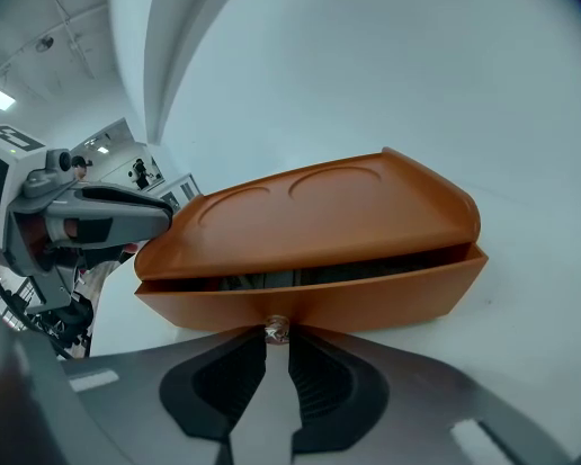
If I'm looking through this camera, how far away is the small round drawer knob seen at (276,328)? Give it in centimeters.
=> approx. 10.0 cm
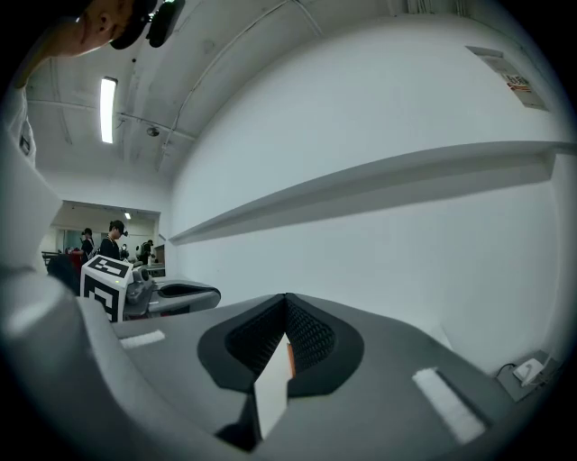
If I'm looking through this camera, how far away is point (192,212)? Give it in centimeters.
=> approx. 147.3 cm
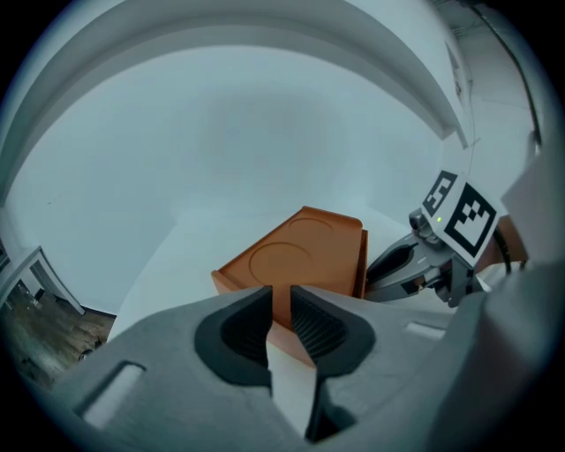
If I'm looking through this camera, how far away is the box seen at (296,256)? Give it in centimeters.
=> approx. 17.8 cm
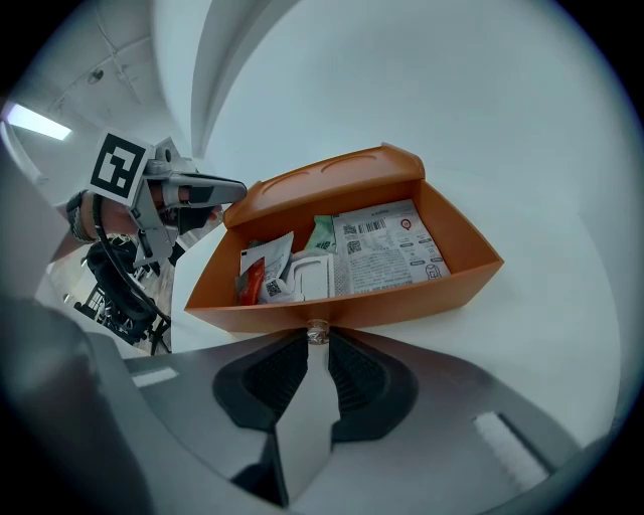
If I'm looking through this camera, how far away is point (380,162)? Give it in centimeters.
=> approx. 17.5 cm
